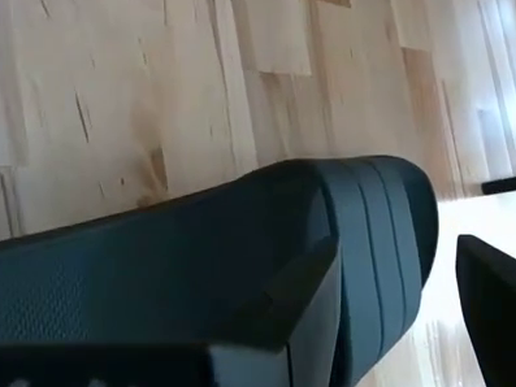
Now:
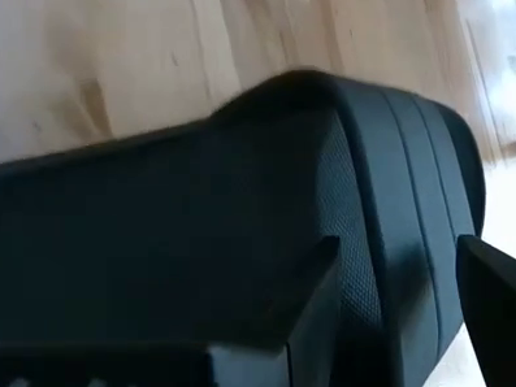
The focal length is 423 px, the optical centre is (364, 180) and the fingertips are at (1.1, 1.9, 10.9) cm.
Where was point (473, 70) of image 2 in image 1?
[444, 122]
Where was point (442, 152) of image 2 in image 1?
[396, 208]
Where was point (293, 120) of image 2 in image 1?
[292, 183]
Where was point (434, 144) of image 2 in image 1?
[390, 202]
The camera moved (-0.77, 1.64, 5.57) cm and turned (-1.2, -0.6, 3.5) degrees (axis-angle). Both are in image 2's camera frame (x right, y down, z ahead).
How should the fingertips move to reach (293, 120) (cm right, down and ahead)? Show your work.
Same point in image 1: (292, 183)
Lens distortion: small
Corrected for the turn = (292, 183) rotated by (1.2, 0.6, -3.5) degrees = (297, 178)
Shift in y = 178 − 120 = 58 px
Pixels from centre = 178 − 180 = -2 px
Depth = (focal length × move down − pixels from centre × move ahead) / shift = (423 × 1.64 − (-2) × 5.57) / 58 = (693.72 − (-11.14)) / 58 = 704.86 / 58 = 12.2 cm
Right of the camera = (x − centre x) × depth / focal length = (293 − 364) × 12.2 / 423 = -2.0 cm
Down from the camera = (y − centre y) × depth / focal length = (120 − 180) × 12.2 / 423 = -1.7 cm
Offset = (right, down, depth) − fingertips = (-2.0, -1.7, 12.2) − (1.1, 1.9, 10.9) = (-3.1, -3.6, 1.3) cm
Between the fingers? no
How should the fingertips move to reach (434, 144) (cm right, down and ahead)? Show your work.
Same point in image 1: (390, 202)
Lens distortion: small
Corrected for the turn = (390, 202) rotated by (1.2, 0.6, -3.5) degrees = (395, 191)
Shift in y = 191 − 144 = 47 px
Pixels from centre = 191 − 180 = 11 px
Depth = (focal length × move down − pixels from centre × move ahead) / shift = (423 × 1.64 − 11 × 5.57) / 47 = (693.72 − 61.27) / 47 = 632.45 / 47 = 13.5 cm
Right of the camera = (x − centre x) × depth / focal length = (434 − 364) × 13.5 / 423 = 2.2 cm
Down from the camera = (y − centre y) × depth / focal length = (144 − 180) × 13.5 / 423 = -1.1 cm
Offset = (right, down, depth) − fingertips = (2.2, -1.1, 13.5) − (1.1, 1.9, 10.9) = (1.1, -3.0, 2.6) cm
Between the fingers? no
